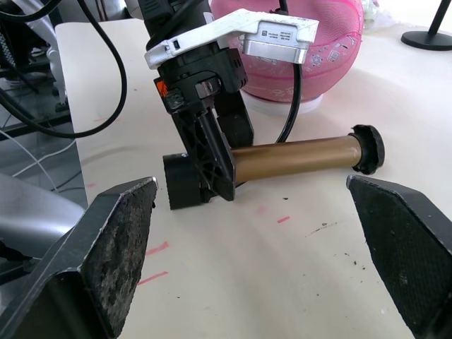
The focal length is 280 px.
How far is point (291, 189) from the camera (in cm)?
24.9
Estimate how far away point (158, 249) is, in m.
0.21
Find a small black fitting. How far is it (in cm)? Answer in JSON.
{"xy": [366, 134], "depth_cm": 25.6}
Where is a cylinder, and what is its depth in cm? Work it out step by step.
Location: (263, 162)
Endpoints: (295, 142), (299, 172)
Apparent size = √((299 − 295)² + (172 − 142)²) = 30 px
True size ≈ 2.6 cm
Depth = focal length × true size / apparent size = 280 × 2.6 / 30 = 24.3 cm
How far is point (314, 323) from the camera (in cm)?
16.5
